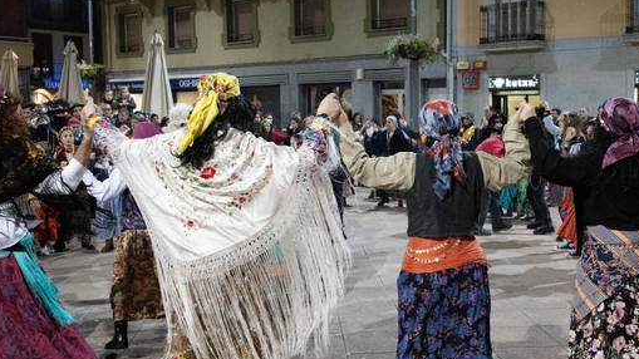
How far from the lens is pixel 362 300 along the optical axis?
22.4 ft

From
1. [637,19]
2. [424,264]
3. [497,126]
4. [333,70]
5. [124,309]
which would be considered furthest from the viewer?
[333,70]

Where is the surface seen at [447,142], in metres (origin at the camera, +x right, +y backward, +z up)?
(0.64, -3.63, 0.19)

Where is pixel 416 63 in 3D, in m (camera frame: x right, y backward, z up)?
(2.41, -18.11, 2.90)

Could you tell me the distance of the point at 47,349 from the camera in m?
3.77

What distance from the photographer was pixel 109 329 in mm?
6109

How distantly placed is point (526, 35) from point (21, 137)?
56.3 feet

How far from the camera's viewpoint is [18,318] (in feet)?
12.2

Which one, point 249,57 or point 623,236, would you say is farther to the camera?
point 249,57

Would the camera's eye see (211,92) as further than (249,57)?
No

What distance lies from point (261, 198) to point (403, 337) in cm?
100

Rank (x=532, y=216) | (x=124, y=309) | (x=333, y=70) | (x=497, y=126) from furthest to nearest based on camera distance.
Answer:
(x=333, y=70)
(x=532, y=216)
(x=497, y=126)
(x=124, y=309)

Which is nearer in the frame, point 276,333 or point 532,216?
point 276,333

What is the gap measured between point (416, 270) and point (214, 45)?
23268 mm

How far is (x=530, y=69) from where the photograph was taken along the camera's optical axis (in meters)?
19.4

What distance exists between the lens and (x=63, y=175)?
3.87 metres

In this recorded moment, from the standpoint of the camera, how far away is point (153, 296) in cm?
545

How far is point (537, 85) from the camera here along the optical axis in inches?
762

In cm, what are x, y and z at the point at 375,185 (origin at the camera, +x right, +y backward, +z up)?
(29, -368, -3)

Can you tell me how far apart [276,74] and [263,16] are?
6.59ft

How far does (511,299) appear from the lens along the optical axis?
22.2 feet

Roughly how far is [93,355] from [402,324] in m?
1.63

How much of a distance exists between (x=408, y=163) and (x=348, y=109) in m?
0.78
